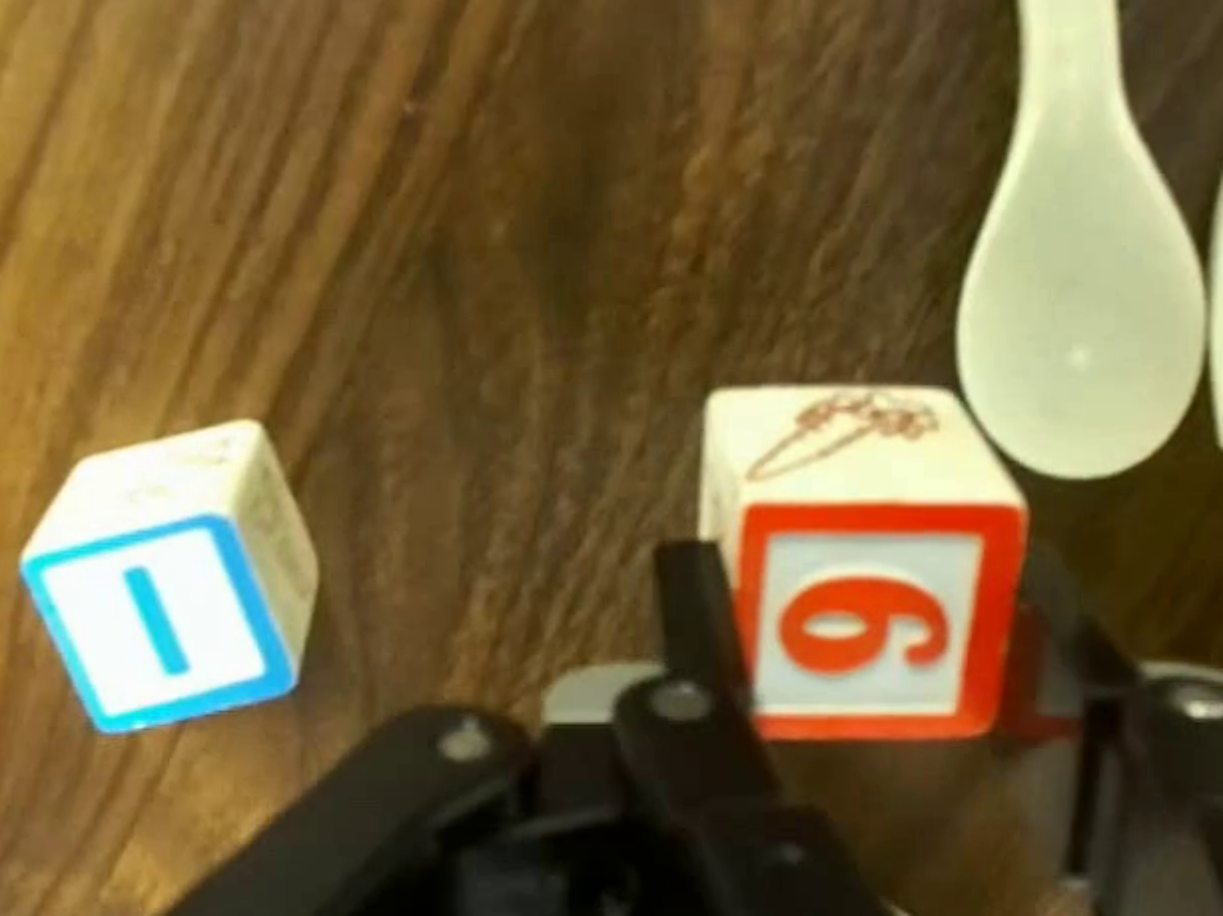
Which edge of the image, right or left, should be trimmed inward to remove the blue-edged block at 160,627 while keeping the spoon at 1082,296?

left

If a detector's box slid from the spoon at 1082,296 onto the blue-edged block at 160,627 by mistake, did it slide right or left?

left

